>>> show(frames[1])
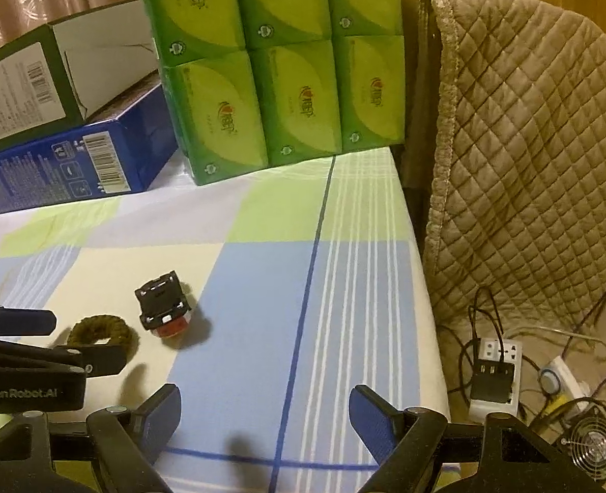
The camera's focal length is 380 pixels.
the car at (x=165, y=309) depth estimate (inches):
8.8
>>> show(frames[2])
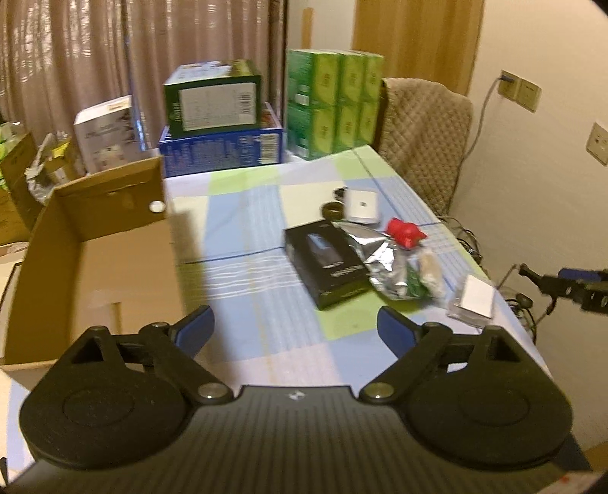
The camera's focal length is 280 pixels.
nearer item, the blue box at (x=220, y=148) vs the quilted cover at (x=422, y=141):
blue box
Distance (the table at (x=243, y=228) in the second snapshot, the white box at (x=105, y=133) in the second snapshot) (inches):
15.2
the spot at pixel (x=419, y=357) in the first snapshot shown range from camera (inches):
8.3
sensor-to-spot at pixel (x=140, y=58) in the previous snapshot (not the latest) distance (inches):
17.8
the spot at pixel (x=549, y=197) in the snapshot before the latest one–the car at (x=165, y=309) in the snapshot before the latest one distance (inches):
20.8
